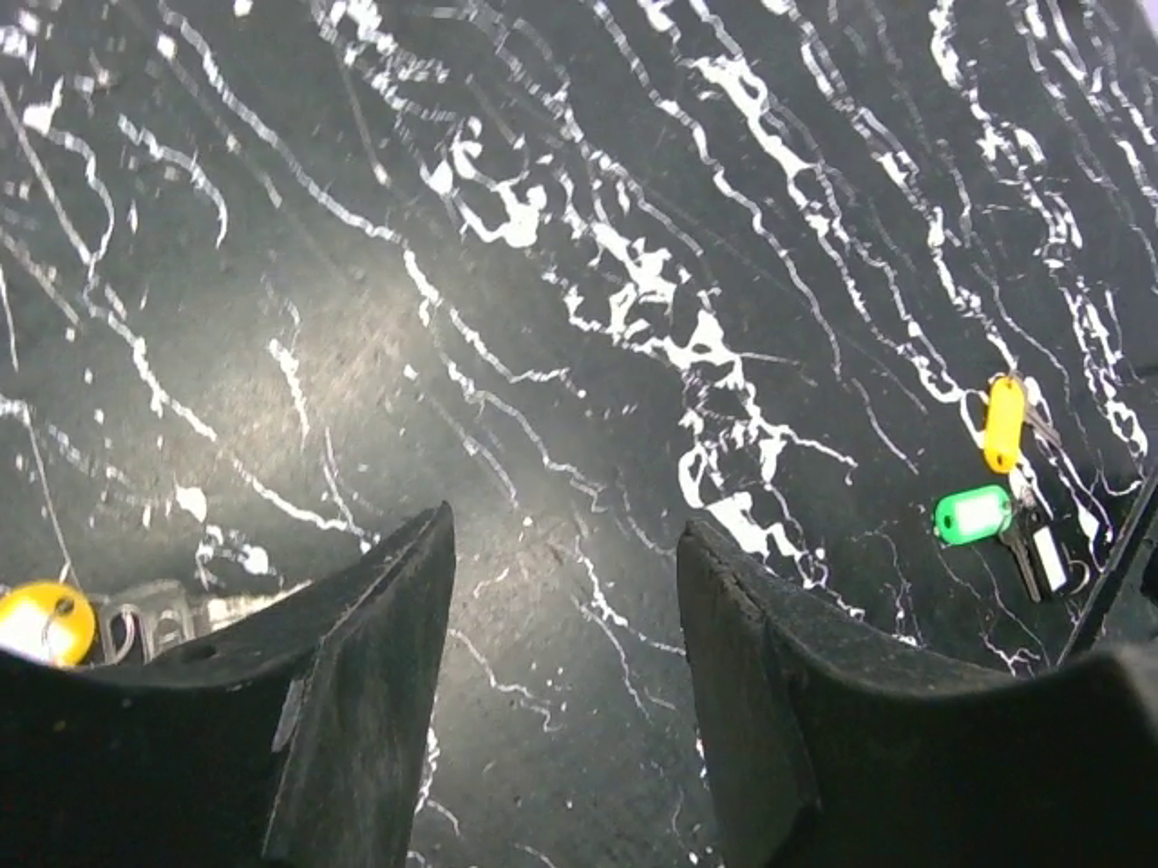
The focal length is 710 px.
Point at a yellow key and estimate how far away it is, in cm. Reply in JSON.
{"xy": [1006, 396], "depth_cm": 34.8}
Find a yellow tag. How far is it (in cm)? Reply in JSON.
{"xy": [46, 615], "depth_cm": 16.3}
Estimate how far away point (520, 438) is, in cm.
22.9
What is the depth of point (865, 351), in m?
0.310
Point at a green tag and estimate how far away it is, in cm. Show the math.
Position in the image: (967, 516)
Edges: (966, 492), (978, 540)
Span in the image = sqrt((978 - 966)^2 + (540 - 492)^2) = 49 px
Real span ≈ 2.2 cm
Depth = focal length * real span / span in the image = 710 * 2.2 / 49 = 31.9 cm
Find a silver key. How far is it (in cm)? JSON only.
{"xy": [1010, 537], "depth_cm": 33.6}
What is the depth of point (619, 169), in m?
0.263
